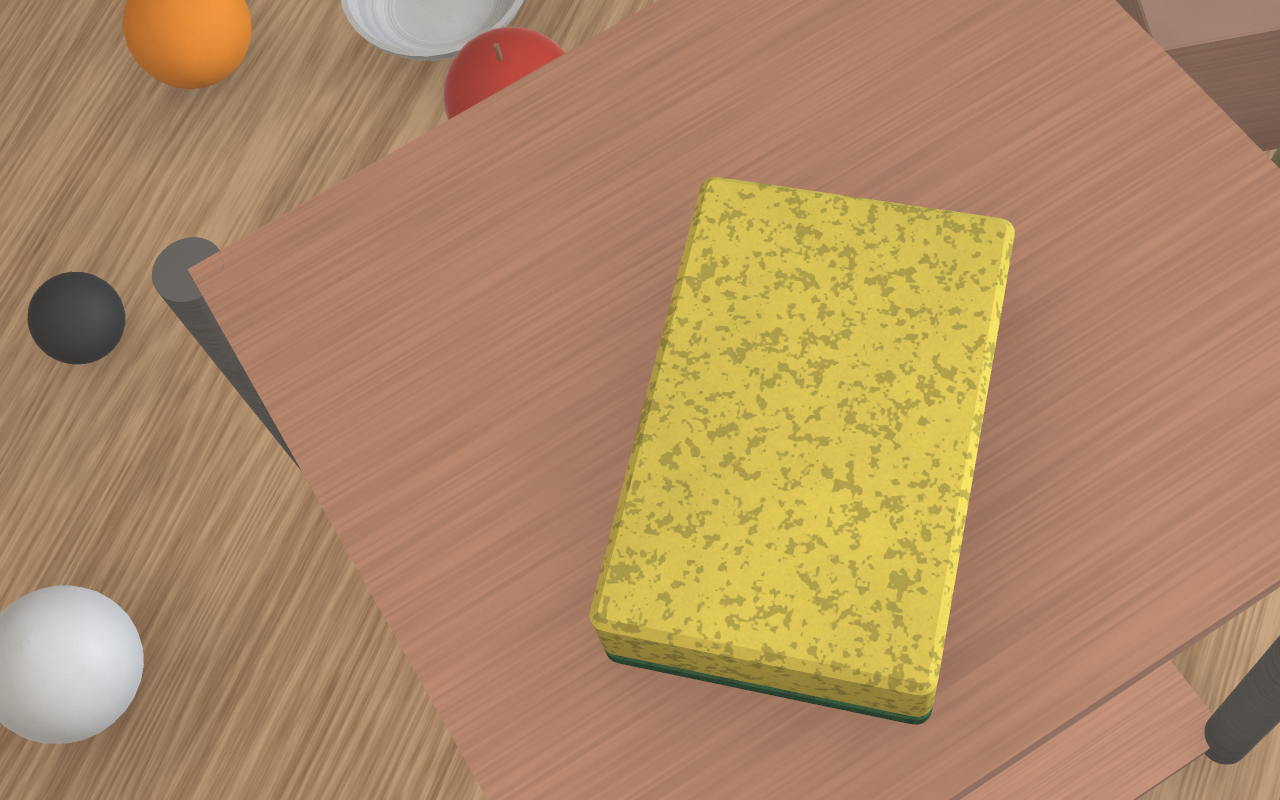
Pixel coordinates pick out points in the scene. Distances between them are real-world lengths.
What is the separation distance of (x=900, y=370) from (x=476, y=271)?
4.44 inches

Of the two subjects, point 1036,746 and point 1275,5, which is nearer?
point 1036,746

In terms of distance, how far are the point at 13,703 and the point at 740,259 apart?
0.418 meters

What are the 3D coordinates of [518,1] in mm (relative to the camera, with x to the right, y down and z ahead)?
(-59, -195, 802)

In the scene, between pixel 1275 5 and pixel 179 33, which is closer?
pixel 1275 5

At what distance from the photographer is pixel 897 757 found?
0.344 meters

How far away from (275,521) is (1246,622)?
412mm

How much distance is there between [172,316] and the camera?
77.7 centimetres

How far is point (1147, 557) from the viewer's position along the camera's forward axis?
355 mm

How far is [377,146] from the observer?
31.67 inches

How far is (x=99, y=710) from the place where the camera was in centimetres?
65.8

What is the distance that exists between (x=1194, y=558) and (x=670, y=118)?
16.6 cm

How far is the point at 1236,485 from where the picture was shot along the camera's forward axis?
1.180 ft

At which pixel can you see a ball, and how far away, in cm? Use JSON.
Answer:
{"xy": [66, 664], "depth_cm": 64.6}

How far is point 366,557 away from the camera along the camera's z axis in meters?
0.376

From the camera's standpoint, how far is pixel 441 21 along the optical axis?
2.712 ft

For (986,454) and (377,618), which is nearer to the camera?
(986,454)

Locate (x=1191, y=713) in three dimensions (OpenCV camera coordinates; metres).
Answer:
(0.214, 0.122, 0.638)
